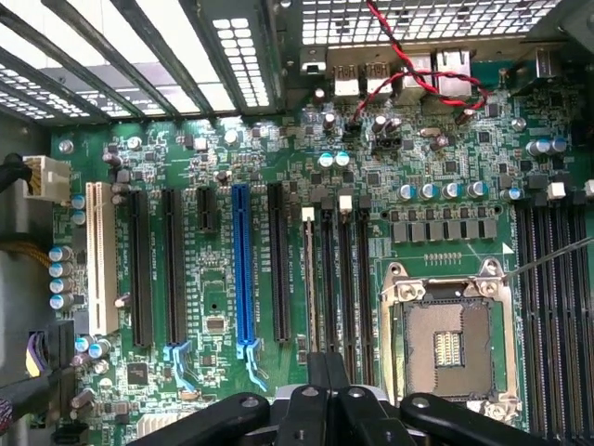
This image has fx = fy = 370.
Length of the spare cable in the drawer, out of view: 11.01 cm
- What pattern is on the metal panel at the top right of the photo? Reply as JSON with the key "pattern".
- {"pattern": "grid of small holes"}
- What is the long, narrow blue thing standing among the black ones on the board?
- It is a blue expansion card slot.
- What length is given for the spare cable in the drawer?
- 11.01 cm
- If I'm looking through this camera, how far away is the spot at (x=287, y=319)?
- 21.1 cm
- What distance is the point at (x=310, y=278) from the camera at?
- 21.2 cm
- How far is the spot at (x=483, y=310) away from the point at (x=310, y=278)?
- 10.2 cm
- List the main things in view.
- Circuit board, expansion slots, memory slots, CPU socket, capacitors, wires, metal case, black gripper
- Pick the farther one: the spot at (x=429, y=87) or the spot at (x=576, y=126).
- the spot at (x=576, y=126)
